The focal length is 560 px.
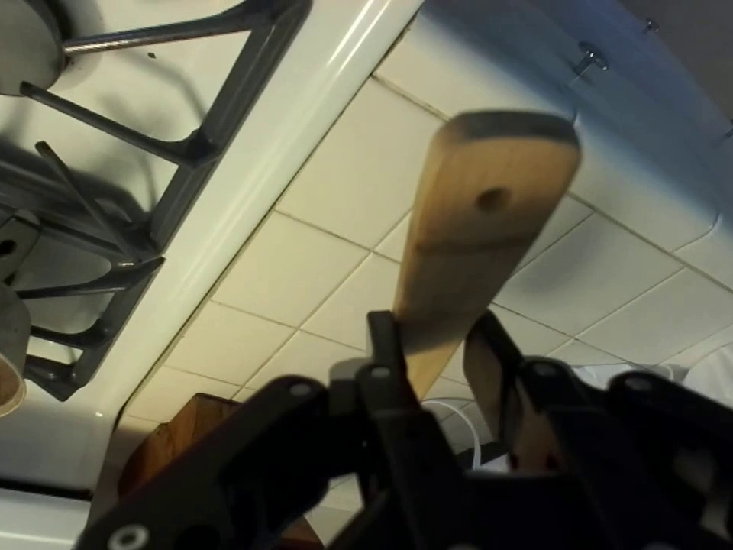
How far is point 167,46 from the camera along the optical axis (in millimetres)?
327

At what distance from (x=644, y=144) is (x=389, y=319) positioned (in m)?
0.327

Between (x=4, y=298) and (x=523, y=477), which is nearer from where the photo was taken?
(x=523, y=477)

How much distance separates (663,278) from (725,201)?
2.88 inches

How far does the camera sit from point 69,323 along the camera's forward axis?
0.488 metres

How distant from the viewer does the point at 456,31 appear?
1.037 feet

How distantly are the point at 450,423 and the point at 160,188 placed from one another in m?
0.405

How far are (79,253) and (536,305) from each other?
1.242ft

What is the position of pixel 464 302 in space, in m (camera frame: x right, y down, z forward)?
(0.025, 0.007, 0.143)

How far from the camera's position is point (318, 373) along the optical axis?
1.776ft

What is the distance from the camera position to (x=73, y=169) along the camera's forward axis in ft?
1.275

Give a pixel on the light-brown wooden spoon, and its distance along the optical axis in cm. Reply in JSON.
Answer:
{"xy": [475, 222], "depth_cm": 11.6}

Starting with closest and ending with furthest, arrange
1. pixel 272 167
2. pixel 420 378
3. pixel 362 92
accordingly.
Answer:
1. pixel 420 378
2. pixel 362 92
3. pixel 272 167

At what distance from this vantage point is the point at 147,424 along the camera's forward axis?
60.1cm

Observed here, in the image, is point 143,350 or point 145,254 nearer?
point 145,254

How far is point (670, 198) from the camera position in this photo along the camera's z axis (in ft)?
1.334

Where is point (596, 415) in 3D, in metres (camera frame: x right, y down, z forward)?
(0.042, 0.026, 0.104)

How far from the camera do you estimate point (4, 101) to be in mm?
346
